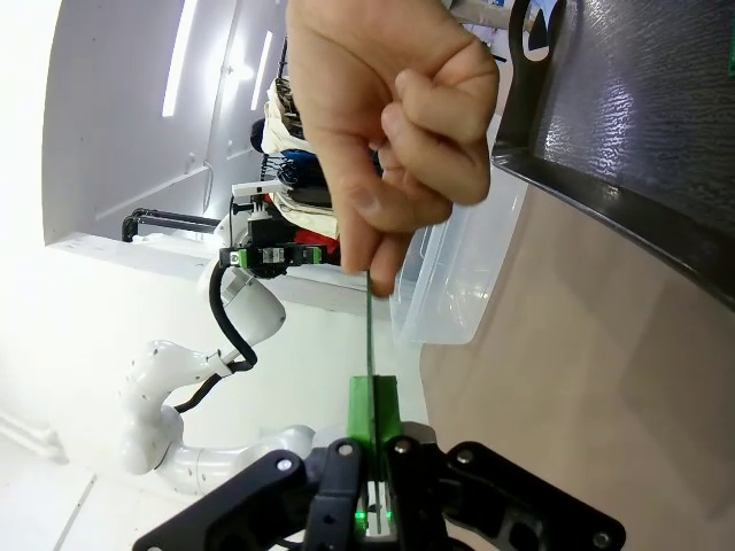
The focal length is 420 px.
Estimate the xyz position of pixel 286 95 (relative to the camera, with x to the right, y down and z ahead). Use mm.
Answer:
(-362, -827, 1648)

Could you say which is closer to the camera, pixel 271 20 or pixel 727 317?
pixel 727 317

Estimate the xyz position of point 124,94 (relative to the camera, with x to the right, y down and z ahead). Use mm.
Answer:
(-1545, -1206, 2091)

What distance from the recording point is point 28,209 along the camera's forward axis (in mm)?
1593

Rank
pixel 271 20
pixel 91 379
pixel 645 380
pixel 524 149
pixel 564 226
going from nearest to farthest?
pixel 645 380, pixel 524 149, pixel 564 226, pixel 91 379, pixel 271 20

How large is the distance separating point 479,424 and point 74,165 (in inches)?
92.38

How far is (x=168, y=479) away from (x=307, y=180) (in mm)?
1302

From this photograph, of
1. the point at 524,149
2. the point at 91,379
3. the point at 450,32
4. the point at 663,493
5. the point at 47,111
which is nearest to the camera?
the point at 450,32

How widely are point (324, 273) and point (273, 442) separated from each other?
1.364 meters

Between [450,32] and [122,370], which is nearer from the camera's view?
[450,32]

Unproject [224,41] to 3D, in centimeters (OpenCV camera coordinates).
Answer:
(-141.8, -238.4, 338.1)

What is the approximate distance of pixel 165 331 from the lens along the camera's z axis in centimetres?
187.3

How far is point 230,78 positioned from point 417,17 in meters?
4.488

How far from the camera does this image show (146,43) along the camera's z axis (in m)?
2.109

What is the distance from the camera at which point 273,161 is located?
181.2 centimetres

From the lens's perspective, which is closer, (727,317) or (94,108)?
(727,317)

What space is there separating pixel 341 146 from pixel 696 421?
24.0 centimetres

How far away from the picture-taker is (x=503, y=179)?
44.4 cm

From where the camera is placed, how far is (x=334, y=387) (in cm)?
199.2

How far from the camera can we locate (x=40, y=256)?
5.597 ft

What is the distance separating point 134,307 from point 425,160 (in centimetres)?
203.8

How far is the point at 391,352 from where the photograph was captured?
1902 millimetres

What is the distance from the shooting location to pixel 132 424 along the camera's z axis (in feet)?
2.314
